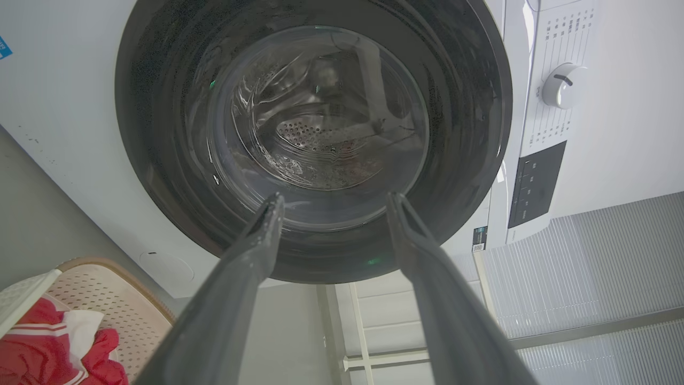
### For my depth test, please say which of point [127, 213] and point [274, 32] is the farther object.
Point [127, 213]

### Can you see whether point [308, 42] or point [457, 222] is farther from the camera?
Point [457, 222]

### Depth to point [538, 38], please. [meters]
~0.345 metres

